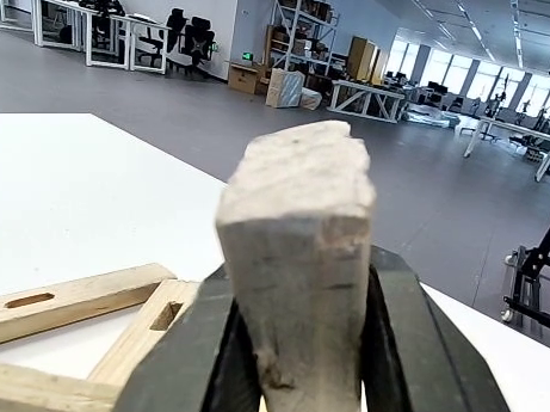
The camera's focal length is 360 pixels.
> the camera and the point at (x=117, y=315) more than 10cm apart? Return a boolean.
true
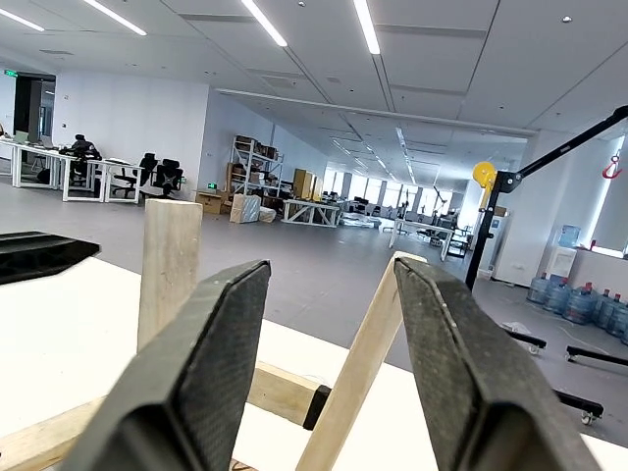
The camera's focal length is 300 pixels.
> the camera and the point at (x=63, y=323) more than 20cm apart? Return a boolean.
true
